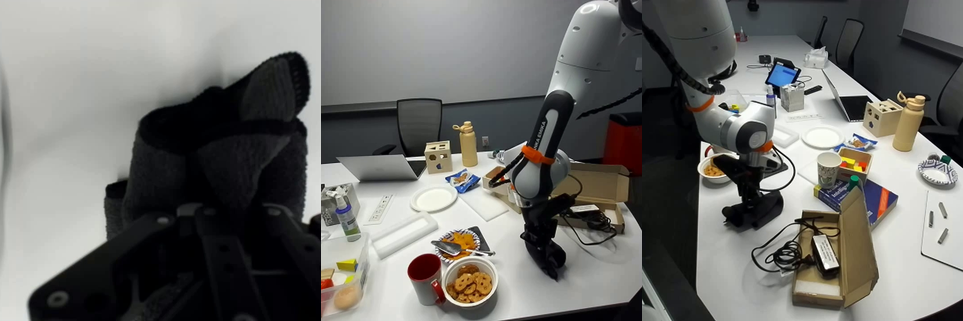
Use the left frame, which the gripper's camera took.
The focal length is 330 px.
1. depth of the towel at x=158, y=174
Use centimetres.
14.4 centimetres
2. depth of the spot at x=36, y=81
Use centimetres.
21.4 centimetres
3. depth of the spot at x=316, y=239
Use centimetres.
10.2 centimetres
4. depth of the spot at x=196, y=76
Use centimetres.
20.2 centimetres
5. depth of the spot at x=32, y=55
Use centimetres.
21.4 centimetres
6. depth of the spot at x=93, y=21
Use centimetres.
20.8 centimetres
